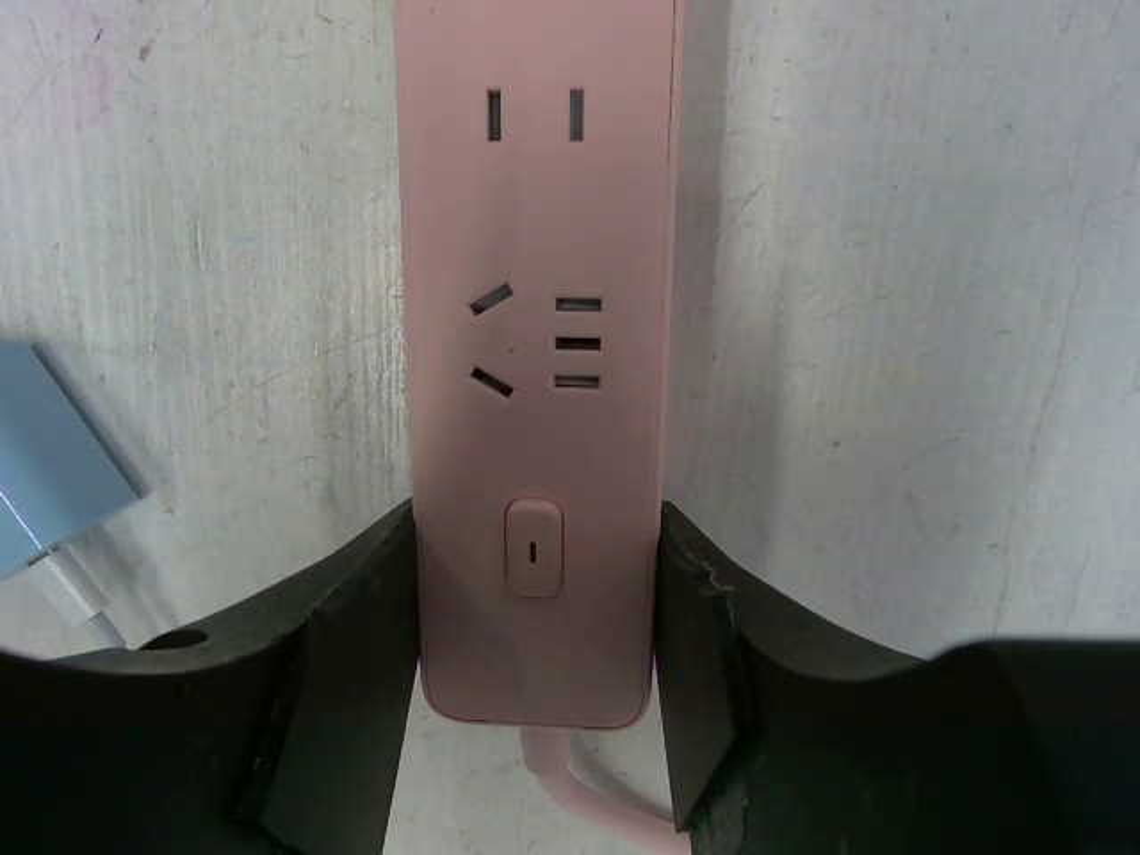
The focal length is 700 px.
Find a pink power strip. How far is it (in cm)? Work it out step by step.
Position in the image: (537, 105)
Edge pixels: (410, 364), (665, 364)
Size in pixels = 665 - 410 = 255 px
Physical size ≈ 4.2 cm
Distance = focal length · physical size / size in pixels = 700 · 4.2 / 255 = 11.5 cm
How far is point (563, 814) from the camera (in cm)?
17.1
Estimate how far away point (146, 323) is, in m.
0.150
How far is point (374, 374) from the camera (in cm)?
14.8
